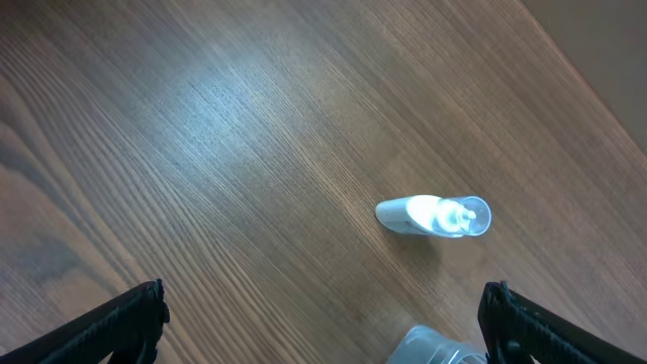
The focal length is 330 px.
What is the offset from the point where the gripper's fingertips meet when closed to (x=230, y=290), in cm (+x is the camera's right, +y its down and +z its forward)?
(-9.7, 7.8, 24.5)

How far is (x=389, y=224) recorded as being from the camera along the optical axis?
361 millimetres

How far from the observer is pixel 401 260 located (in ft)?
1.235

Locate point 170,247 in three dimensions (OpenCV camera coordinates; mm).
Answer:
(-158, 66, 335)

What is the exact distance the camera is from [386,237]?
377mm

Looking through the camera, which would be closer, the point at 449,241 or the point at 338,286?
the point at 338,286

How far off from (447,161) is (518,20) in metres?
0.234

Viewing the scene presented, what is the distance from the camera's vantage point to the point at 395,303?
0.369 metres

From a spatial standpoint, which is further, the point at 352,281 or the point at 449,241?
the point at 449,241

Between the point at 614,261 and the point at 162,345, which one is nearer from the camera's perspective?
the point at 162,345

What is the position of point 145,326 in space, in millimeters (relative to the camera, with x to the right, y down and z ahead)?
(-47, 38, 86)

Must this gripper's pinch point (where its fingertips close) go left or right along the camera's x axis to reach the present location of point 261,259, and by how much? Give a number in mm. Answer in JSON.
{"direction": "left", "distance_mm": 67}

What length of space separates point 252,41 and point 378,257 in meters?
0.286

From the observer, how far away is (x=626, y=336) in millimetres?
418

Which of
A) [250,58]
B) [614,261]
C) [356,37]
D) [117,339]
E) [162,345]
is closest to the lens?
[117,339]

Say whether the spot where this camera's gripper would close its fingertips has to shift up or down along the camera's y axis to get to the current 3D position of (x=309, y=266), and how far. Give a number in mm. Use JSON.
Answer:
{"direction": "down", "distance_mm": 57}

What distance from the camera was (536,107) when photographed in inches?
17.19

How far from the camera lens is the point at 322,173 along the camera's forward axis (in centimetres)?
37.3

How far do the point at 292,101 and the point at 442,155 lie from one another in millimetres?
192

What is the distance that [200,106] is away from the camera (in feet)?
1.174

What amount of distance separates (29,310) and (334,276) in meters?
0.294

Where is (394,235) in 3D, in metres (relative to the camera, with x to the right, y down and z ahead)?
(0.081, 0.060, 0.379)

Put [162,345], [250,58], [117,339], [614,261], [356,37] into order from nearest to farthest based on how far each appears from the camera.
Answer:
1. [117,339]
2. [162,345]
3. [250,58]
4. [356,37]
5. [614,261]

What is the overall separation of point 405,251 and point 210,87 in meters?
0.288

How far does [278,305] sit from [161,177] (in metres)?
0.183

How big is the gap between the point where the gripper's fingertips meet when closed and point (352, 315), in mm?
288

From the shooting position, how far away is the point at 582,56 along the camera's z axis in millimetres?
462
